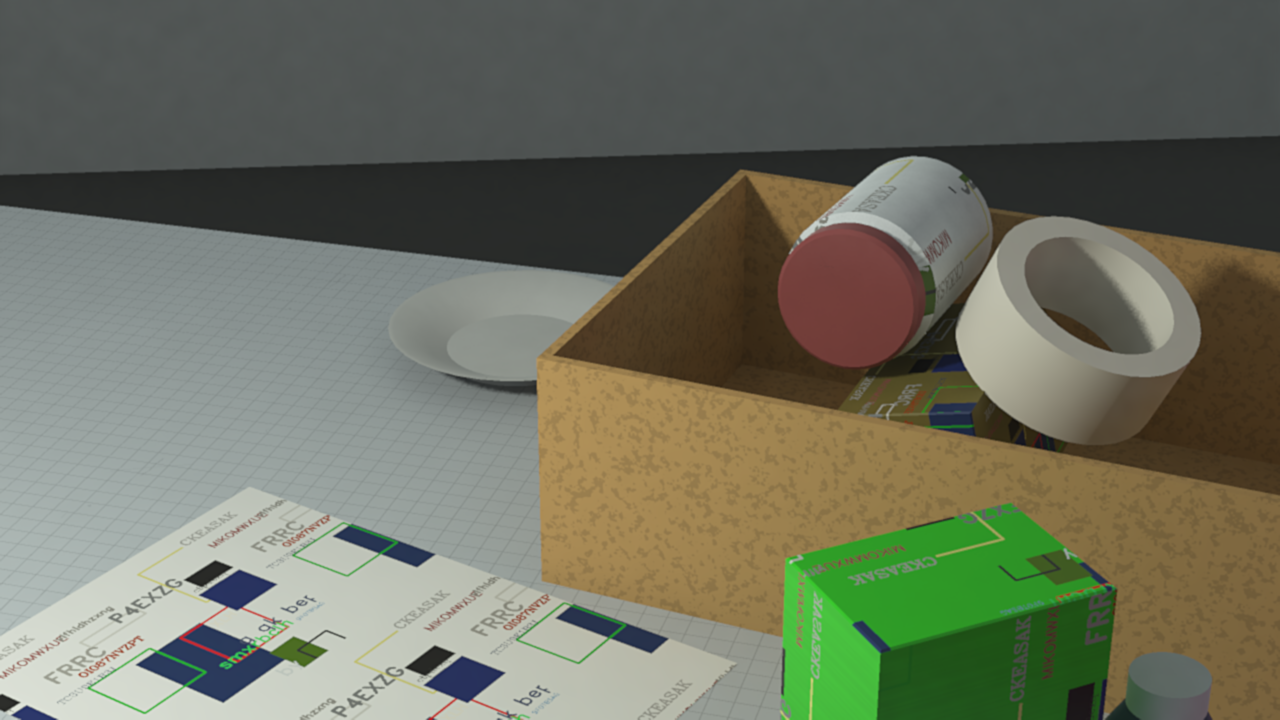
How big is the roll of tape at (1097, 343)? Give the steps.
Real span ≈ 10.0 cm
Endpoints: (982, 275), (1170, 387)
Apparent span = sqrt((1170 - 982)^2 + (387 - 275)^2) = 219 px
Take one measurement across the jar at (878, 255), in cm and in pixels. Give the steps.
Real span ≈ 7.3 cm
Endpoints: (831, 208), (939, 316)
Apparent span = sqrt((939 - 831)^2 + (316 - 208)^2) = 153 px
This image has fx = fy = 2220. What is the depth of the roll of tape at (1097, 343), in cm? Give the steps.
Depth = focal length * real span / apparent span = 2220 * 10.0 / 219 = 101.4 cm
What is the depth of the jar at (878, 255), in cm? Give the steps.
Depth = focal length * real span / apparent span = 2220 * 7.3 / 153 = 105.9 cm
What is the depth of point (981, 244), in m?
1.126
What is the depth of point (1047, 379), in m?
1.011
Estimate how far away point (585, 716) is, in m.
0.971
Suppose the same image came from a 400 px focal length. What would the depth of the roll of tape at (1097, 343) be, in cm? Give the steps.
Depth = focal length * real span / apparent span = 400 * 10.0 / 219 = 18.3 cm
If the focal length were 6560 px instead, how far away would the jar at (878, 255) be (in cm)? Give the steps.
Depth = focal length * real span / apparent span = 6560 * 7.3 / 153 = 313.0 cm
